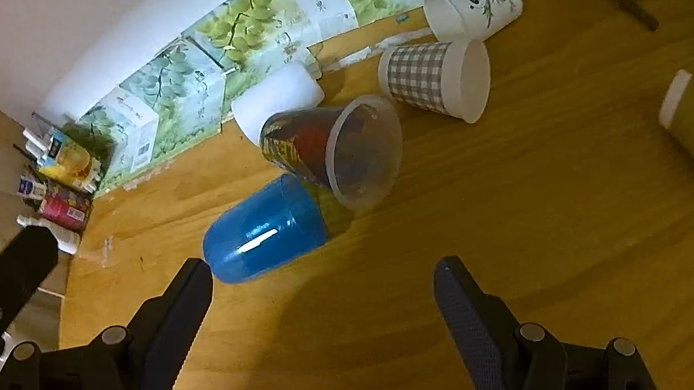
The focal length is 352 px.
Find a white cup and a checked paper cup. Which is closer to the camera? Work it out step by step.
White cup: pixel (277, 100), depth: about 34.8 cm
Checked paper cup: pixel (436, 80), depth: about 25.7 cm
Depths: 25.7 < 34.8
Answer: checked paper cup
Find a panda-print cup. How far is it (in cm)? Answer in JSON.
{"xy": [473, 1], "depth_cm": 27.0}
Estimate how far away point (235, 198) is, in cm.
37.9
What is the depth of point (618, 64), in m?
0.23
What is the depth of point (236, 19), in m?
0.42
